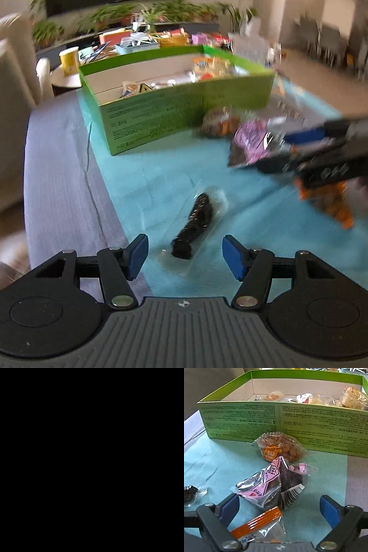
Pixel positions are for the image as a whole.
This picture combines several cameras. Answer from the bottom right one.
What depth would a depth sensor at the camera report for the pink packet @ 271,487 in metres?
0.137
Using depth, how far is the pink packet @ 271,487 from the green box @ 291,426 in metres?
0.105
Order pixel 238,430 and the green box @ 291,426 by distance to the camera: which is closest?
green box @ 291,426
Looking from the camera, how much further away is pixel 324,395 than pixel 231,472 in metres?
0.150
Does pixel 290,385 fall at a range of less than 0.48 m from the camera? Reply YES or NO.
YES.
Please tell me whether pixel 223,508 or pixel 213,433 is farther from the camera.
pixel 213,433
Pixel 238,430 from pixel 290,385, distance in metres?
0.207
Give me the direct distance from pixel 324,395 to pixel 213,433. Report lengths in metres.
0.264
